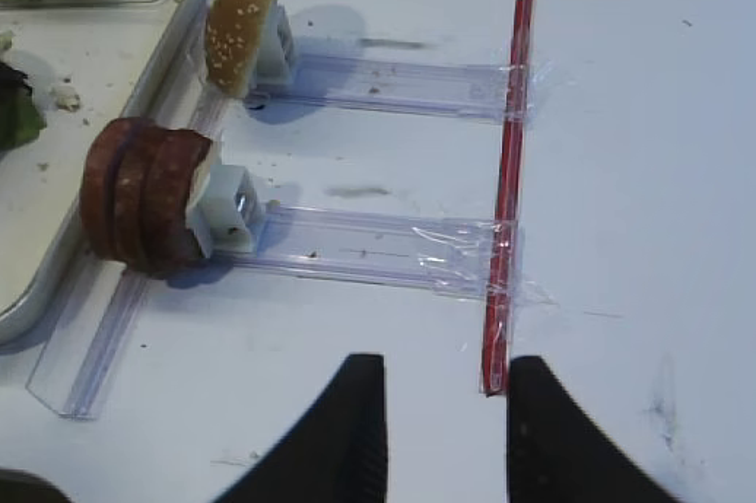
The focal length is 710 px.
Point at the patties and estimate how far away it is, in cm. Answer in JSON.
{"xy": [142, 194], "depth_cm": 28.8}
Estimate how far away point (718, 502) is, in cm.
27.3
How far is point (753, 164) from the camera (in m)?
0.369
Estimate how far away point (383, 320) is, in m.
0.317
